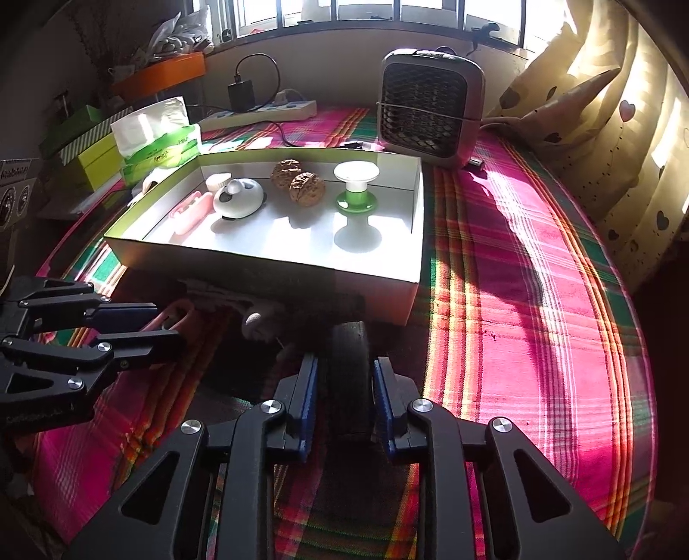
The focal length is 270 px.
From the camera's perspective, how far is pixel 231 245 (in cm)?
18.5

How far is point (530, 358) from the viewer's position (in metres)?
0.122

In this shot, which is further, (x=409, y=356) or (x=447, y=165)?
(x=447, y=165)

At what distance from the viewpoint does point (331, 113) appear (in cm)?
43.0

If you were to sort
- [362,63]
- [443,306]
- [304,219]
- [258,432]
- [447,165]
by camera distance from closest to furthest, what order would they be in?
[258,432], [443,306], [304,219], [447,165], [362,63]

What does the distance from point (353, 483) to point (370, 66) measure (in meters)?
0.666

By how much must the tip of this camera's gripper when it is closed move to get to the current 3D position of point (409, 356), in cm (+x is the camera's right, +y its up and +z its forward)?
(3.3, 0.2, 0.1)

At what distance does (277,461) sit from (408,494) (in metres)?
0.064

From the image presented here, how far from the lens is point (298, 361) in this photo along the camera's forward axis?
0.130 metres

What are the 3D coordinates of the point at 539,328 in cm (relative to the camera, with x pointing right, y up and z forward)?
(12.6, -2.5, 13.3)

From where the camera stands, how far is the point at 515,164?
0.300m

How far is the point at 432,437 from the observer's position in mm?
64

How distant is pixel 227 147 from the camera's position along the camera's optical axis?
1.106ft

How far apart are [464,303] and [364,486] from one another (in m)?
0.116

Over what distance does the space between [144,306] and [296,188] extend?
0.141m

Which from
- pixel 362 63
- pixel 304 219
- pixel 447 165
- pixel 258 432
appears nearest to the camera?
pixel 258 432

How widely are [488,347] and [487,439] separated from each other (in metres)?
0.076

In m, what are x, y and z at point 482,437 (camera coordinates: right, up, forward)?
(0.045, -0.047, 0.066)

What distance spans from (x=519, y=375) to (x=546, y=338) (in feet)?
0.121

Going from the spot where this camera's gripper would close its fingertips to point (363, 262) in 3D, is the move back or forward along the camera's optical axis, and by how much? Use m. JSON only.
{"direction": "forward", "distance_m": 0.040}

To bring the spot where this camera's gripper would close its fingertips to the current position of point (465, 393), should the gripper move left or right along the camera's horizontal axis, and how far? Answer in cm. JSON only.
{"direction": "right", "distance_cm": 6.0}

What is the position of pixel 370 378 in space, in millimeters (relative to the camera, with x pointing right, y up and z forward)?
(12, -37, 104)

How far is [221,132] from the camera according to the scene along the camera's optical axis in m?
0.413

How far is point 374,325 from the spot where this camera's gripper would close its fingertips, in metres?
0.027

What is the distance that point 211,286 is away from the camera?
0.483ft

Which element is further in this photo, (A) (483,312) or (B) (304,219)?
(B) (304,219)

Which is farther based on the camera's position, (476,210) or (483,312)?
(476,210)
